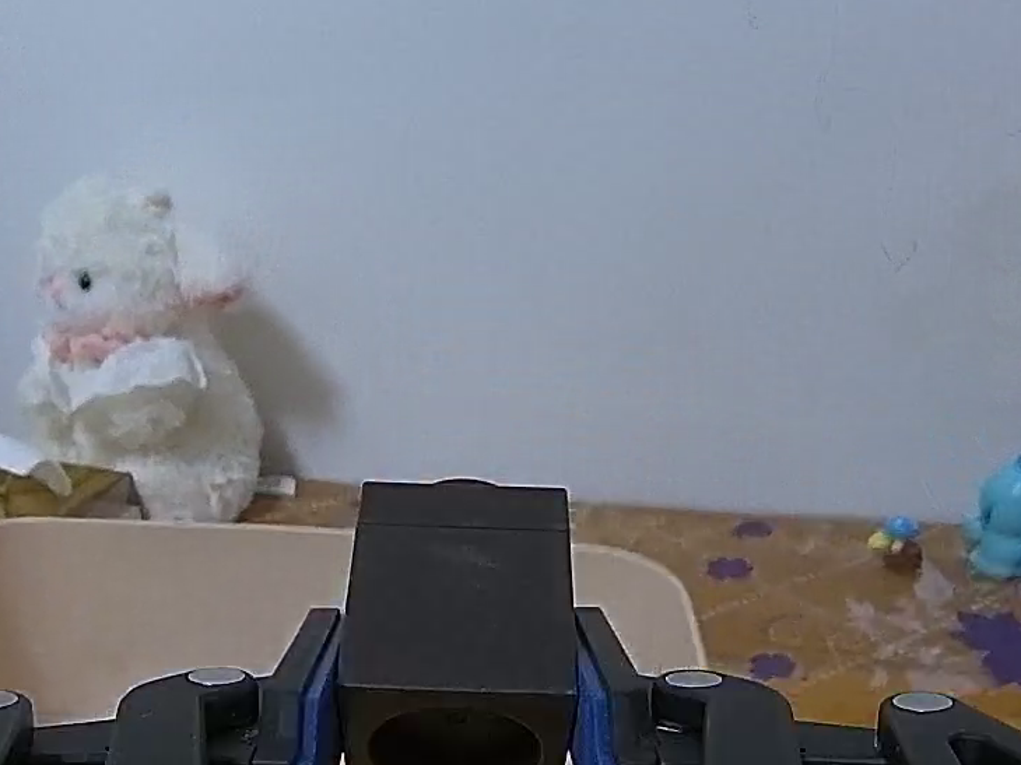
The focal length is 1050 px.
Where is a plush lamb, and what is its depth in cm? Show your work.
Pixel: (126, 381)
Edges: (133, 478), (169, 198)
Size in the image = √((169 − 133)² + (478 − 198)²) = 282 px
True size ≈ 17.4 cm
Depth = focal length × true size ÷ size in the image = 1050 × 17.4 ÷ 282 = 64.8 cm
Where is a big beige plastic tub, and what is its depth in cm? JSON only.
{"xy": [63, 614], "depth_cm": 41.6}
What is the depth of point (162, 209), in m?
0.626
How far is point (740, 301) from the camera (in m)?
0.622
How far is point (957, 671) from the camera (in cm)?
46.8
